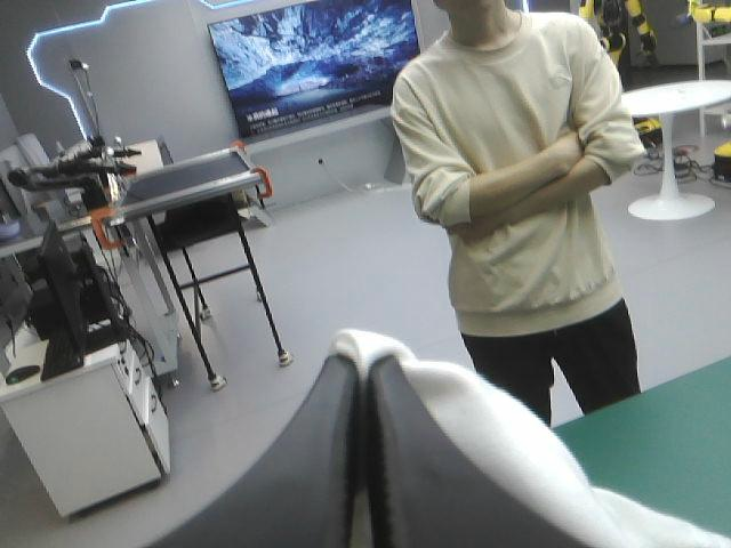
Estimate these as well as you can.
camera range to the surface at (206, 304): 4.07 m
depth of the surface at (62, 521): 2.31 m
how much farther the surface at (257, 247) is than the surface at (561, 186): 3.89 m
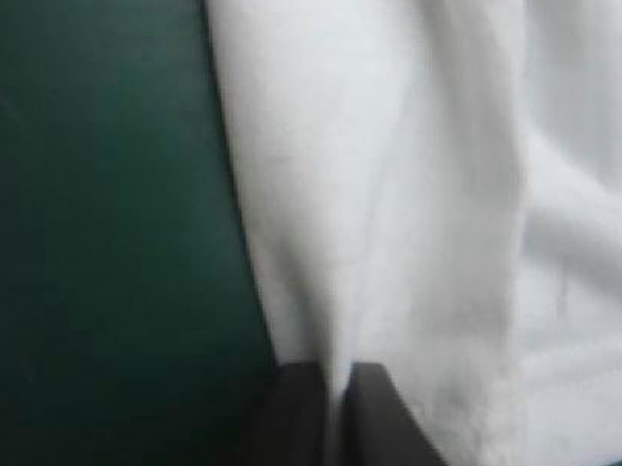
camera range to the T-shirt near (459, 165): 0.12 m
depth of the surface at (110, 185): 0.11 m
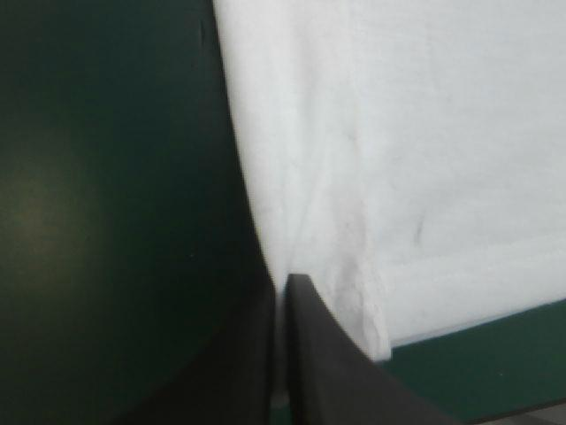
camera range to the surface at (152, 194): 0.15 m
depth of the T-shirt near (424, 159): 0.16 m
